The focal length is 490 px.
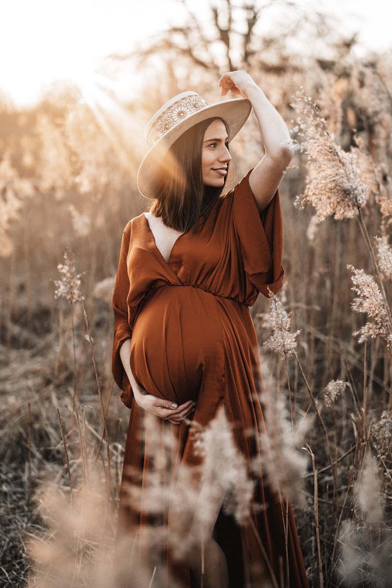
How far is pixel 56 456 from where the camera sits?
300 centimetres

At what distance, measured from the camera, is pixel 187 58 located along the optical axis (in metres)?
5.61

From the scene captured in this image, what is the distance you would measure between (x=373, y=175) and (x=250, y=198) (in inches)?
26.0

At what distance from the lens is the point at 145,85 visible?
530cm

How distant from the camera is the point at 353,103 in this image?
3123mm

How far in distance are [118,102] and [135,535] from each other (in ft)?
15.7

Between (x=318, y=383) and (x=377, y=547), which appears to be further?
(x=318, y=383)

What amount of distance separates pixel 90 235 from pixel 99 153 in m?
1.59

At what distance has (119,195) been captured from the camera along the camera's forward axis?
181 inches

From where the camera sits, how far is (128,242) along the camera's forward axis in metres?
1.92

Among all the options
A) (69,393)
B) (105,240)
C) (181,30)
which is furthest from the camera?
(181,30)

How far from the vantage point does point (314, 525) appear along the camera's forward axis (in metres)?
2.25

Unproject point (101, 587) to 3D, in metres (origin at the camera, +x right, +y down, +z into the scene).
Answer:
(-0.26, 0.81, 1.35)

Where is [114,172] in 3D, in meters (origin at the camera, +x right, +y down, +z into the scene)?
(-0.75, -1.12, 4.48)

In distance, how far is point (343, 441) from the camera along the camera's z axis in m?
2.62

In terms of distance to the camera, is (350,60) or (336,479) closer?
(336,479)

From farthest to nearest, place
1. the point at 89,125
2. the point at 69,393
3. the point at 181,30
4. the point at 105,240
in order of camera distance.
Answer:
the point at 181,30
the point at 105,240
the point at 69,393
the point at 89,125

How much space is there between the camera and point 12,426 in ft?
10.4

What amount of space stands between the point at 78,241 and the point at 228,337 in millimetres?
3896

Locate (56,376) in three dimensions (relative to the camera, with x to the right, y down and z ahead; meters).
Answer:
(-0.90, 0.54, 3.17)

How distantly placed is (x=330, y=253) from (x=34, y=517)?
8.33 ft

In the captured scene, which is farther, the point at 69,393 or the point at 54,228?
the point at 54,228

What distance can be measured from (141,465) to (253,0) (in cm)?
473
